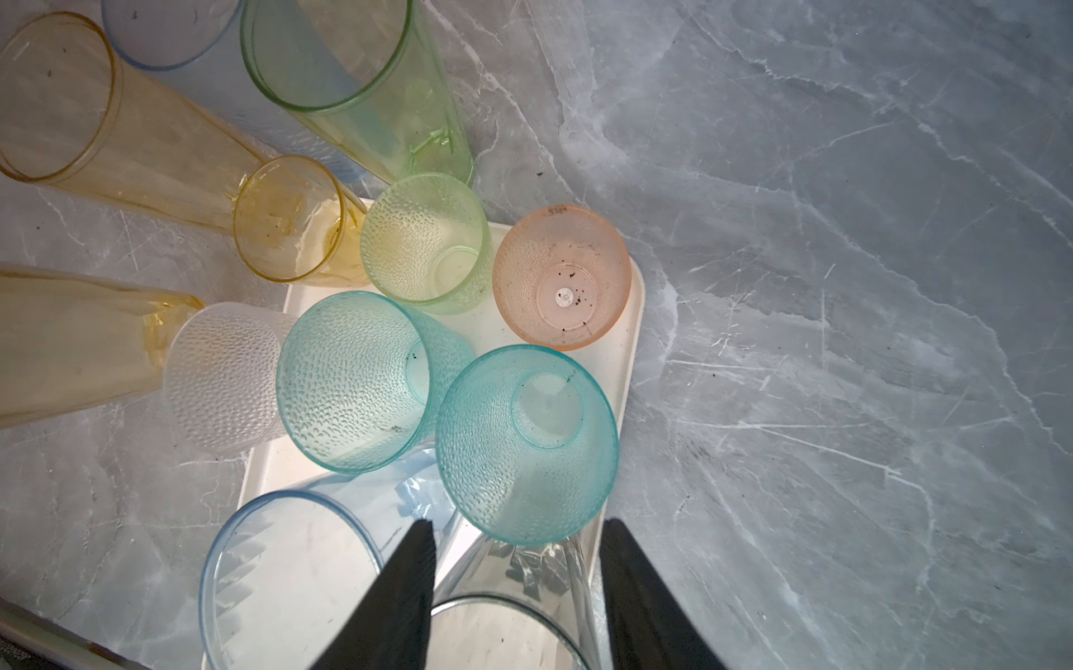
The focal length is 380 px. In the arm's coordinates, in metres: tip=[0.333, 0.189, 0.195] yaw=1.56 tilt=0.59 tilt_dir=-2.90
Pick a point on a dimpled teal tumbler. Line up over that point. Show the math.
Dimpled teal tumbler: pixel (526, 447)
Where the gripper would land: (545, 467)
Gap right in the image ≈ -0.008 m
Gap up in the image ≈ 0.008 m
Image right, in the arm's axes = (cos(yaw), sin(yaw)) = (cos(1.56), sin(1.56)) = (0.011, 1.000)
Image up, in the arm's axes = (-sin(yaw), cos(yaw)) = (-1.000, 0.011)
Move = gap right · image right + gap up · image up = -0.008 · (0.011, 1.000) + 0.008 · (-1.000, 0.011) = (-0.008, -0.008) m
Goal = tip + move = (0.333, 0.189) + (-0.008, -0.008) = (0.325, 0.181) m
Distance to move = √((-0.008)² + (-0.008)²) = 0.011 m
Lined up already (within 0.02 m)? 0.011 < 0.02, so yes
